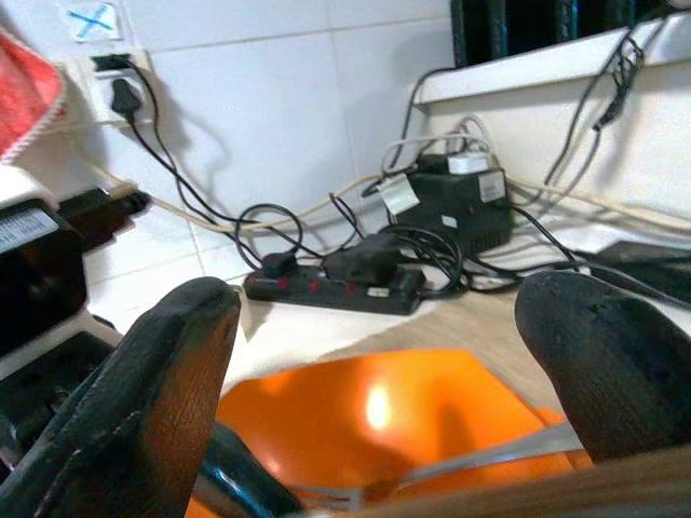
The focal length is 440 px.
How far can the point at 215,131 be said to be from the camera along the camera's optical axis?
0.637 meters

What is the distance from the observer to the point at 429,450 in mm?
235

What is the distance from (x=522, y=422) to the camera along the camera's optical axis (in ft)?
0.690

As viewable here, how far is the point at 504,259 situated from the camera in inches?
21.21

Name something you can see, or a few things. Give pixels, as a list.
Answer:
- chopsticks (517, 492)

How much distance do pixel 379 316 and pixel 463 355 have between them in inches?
8.63

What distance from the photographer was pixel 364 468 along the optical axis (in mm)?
250

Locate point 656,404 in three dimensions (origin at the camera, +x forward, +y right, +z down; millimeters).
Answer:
(61, 45, 22)

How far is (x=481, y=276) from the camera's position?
0.491 meters

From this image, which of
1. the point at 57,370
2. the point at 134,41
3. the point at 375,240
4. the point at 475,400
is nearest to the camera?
the point at 57,370

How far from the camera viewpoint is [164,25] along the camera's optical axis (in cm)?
58.4

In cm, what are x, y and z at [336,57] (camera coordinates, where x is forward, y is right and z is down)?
(68.1, -0.8, -31.0)

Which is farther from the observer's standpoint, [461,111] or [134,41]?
[461,111]

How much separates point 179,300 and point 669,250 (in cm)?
47.3

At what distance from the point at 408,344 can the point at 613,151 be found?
0.308 metres

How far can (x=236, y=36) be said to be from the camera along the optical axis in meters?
0.622

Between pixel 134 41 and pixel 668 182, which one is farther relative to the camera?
pixel 134 41

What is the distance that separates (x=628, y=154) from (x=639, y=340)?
47.5 cm
